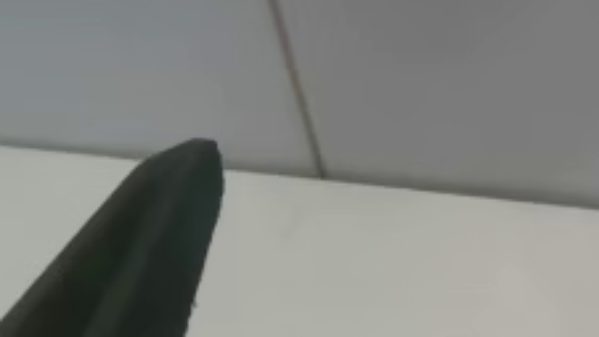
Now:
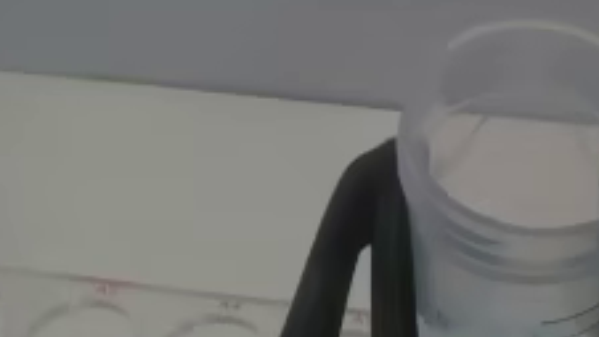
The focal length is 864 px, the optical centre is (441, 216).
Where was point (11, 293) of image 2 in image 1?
out of view
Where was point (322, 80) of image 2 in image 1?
out of view
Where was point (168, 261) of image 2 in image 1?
out of view
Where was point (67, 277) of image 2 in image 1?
out of view
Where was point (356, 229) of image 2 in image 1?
on the gripper
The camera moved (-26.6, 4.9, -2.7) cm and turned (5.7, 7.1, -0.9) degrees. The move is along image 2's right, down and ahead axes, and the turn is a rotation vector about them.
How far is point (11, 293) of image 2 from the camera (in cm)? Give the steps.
Match in image 1: out of view, so can't triangulate
Depth by eye ≈ 31.1 cm
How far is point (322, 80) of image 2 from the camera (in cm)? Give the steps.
Match in image 1: out of view, so can't triangulate
Depth by eye ≈ 40.9 cm
